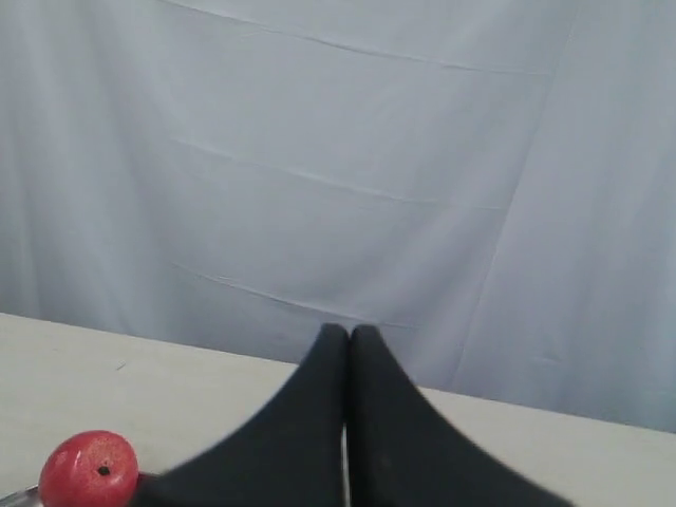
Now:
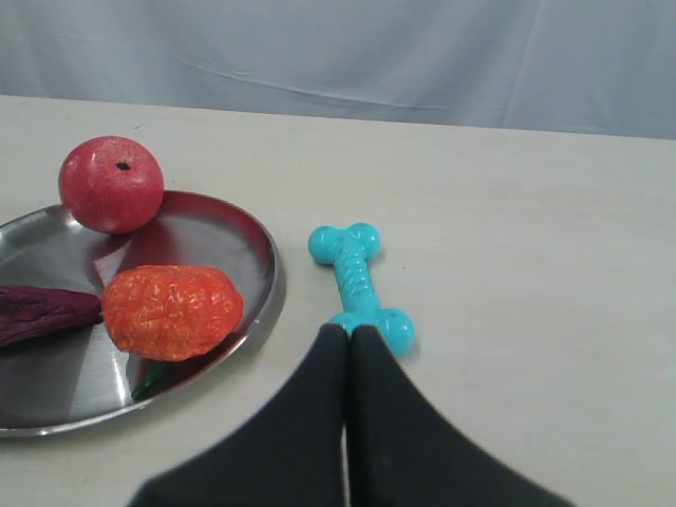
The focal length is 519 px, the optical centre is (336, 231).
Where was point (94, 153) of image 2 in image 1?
[79, 457]
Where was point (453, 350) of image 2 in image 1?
out of view
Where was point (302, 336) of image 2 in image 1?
out of view
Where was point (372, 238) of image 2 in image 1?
out of view
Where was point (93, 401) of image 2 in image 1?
out of view
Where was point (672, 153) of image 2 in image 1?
[611, 438]
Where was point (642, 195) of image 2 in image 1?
[583, 495]
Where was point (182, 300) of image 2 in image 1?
out of view
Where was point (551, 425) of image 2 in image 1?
out of view
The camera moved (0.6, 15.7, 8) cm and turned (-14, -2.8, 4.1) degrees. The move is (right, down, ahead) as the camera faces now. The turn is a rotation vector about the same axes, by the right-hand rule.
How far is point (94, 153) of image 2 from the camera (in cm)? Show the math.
Same point in image 1: (79, 457)
Lens distortion: small
Corrected for the turn = (79, 457) rotated by (14, 2.8, -4.1) degrees = (138, 330)
Shift in y = 330 - 153 = 177 px
Pixels from centre = 330 - 231 = 99 px
Depth = (focal length * move down - pixels from centre * move ahead) / shift = (519 * 15.7 - 99 * 8) / 177 = (8148.3 - 792) / 177 = 7356.3 / 177 = 41.6 cm
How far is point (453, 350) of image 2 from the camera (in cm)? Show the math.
Same point in image 1: out of view, so can't triangulate
Depth by eye: about 36.0 cm
